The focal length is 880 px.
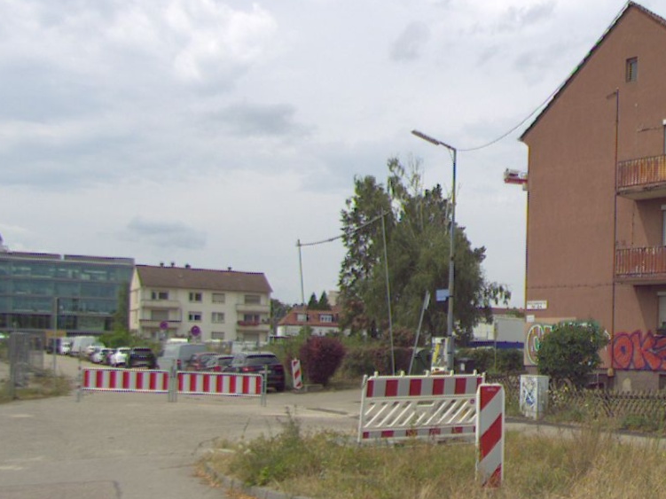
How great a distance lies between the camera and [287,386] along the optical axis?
38.1m

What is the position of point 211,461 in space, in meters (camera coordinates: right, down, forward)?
(-1.53, 2.65, 11.77)

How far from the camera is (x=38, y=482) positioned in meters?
11.2

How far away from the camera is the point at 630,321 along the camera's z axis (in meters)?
28.4

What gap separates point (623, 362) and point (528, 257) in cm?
577

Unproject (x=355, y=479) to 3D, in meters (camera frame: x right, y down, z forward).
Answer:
(0.24, 2.36, 9.43)

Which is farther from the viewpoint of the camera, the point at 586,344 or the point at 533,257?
the point at 533,257

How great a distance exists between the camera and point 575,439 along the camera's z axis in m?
8.40

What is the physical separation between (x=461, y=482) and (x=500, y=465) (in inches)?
103

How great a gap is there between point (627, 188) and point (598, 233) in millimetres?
2606

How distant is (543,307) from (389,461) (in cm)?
2246

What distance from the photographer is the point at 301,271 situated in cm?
3683

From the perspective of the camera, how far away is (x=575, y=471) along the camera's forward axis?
8.41 meters

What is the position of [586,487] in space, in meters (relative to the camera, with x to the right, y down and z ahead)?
(2.20, 2.00, 7.35)

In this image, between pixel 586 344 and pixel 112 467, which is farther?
pixel 586 344

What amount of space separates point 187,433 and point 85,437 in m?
1.69

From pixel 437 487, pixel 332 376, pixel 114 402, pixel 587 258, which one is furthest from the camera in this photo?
pixel 332 376

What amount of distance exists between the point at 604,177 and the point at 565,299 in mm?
4371

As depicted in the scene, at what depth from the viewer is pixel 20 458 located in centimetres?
1369

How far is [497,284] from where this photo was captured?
53786 mm

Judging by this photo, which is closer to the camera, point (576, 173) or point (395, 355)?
point (576, 173)

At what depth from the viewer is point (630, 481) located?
7.26 meters

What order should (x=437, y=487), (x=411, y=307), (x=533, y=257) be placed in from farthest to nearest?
(x=411, y=307) > (x=533, y=257) > (x=437, y=487)
